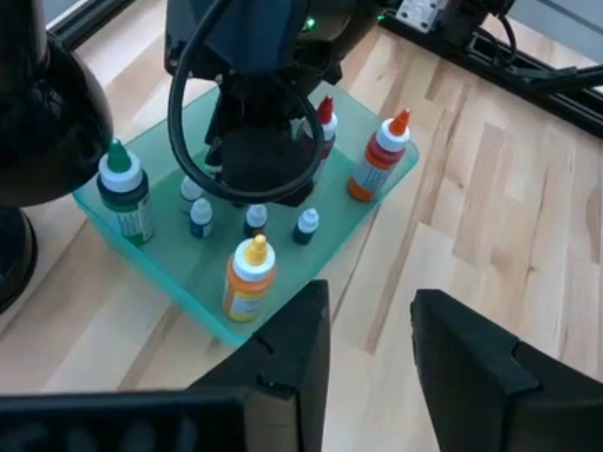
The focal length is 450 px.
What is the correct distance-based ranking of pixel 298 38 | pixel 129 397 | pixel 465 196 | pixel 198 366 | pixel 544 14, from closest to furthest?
pixel 129 397
pixel 298 38
pixel 198 366
pixel 465 196
pixel 544 14

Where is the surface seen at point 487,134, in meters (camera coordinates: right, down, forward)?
(0.239, -0.117, 0.557)

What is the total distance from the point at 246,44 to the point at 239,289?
0.535 ft

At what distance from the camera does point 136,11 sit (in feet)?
1.727

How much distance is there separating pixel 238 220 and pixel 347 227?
107 mm

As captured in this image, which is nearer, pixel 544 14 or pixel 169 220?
pixel 169 220

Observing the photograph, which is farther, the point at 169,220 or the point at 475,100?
the point at 475,100

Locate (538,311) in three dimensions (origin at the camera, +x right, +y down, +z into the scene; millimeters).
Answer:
(246, 89, 446)

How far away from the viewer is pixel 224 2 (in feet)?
0.721

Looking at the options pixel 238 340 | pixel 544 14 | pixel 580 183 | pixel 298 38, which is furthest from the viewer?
pixel 544 14

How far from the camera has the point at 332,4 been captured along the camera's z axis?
0.226 metres

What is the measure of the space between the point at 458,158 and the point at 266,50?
1.197 feet

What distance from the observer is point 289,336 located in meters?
0.075

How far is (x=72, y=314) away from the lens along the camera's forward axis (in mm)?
358

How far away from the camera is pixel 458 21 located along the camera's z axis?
58.0cm

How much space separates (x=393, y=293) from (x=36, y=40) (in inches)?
13.03

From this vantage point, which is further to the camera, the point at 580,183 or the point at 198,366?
the point at 580,183

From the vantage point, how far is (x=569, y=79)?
0.571 m

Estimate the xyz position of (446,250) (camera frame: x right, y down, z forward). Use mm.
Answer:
(151, 26, 459)

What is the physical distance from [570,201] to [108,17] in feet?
1.916

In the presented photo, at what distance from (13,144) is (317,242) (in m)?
0.251

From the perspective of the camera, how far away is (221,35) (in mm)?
236

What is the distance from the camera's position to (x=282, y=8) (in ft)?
0.694
